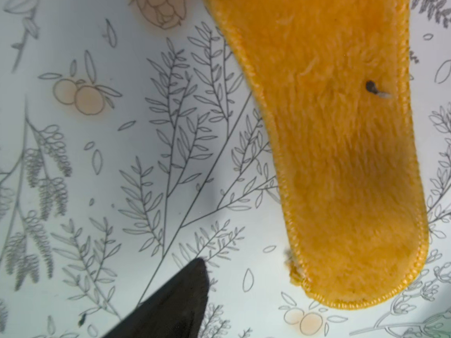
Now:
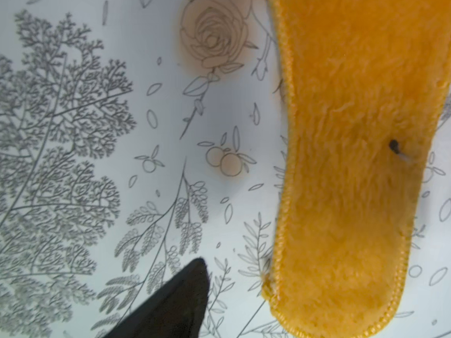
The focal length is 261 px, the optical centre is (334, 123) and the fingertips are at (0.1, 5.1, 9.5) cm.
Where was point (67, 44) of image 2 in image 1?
out of view
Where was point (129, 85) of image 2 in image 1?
out of view
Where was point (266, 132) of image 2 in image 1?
[126, 55]
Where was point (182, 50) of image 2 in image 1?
out of view
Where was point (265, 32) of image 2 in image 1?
out of view
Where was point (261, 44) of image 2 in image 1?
out of view
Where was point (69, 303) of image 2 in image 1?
out of view
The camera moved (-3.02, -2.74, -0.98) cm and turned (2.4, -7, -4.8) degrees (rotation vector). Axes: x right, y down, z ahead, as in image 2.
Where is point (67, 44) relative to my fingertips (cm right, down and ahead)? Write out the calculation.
Same point in image 1: out of view, so can't triangulate
Depth: about 10.5 cm
Right of the camera: about -10.8 cm
Down from the camera: about -3.0 cm
From the fingertips = (right, down, depth) - fingertips = (-10.8, -3.0, 10.5) - (0.1, 5.1, 9.5) = (-10.9, -8.1, 1.0) cm
Would closing now pinch that exact spot? no
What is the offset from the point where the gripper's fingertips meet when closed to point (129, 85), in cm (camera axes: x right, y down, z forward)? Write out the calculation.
Same point in image 1: out of view, so can't triangulate
Depth: about 10.8 cm
Right of the camera = (x - centre x) * depth / focal length = (129 - 334) * 10.8 / 261 = -8.5 cm
Down from the camera = (y - centre y) * depth / focal length = (85 - 123) * 10.8 / 261 = -1.6 cm
From the fingertips = (right, down, depth) - fingertips = (-8.5, -1.6, 10.8) - (0.1, 5.1, 9.5) = (-8.6, -6.7, 1.3) cm
Would closing now pinch that exact spot? no
